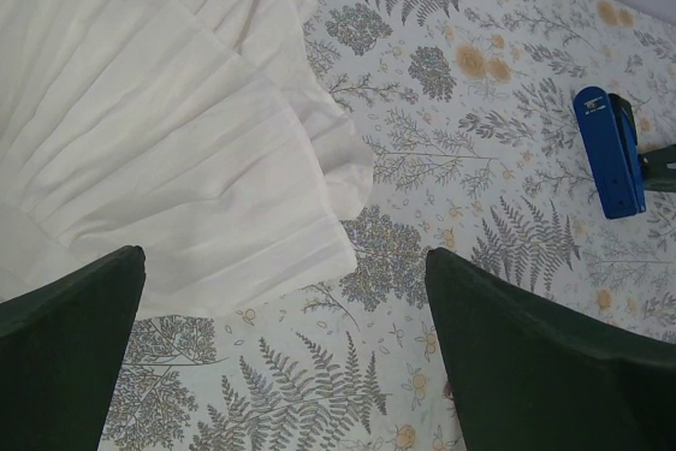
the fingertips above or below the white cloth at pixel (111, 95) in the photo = below
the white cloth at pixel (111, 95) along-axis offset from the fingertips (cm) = 16.8
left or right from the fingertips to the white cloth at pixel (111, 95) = left
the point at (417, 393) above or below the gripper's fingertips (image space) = below
